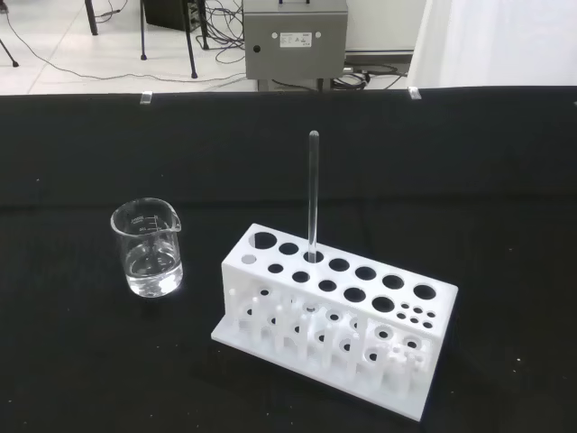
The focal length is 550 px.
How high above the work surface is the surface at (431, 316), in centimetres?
8.5

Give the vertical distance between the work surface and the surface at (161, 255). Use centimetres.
5.6

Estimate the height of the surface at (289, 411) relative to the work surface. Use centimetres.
0.0

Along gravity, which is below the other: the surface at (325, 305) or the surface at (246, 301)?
surface at (246, 301)

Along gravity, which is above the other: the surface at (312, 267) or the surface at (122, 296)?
surface at (312, 267)

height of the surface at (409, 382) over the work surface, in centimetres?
2.5

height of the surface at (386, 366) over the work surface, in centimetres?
3.2

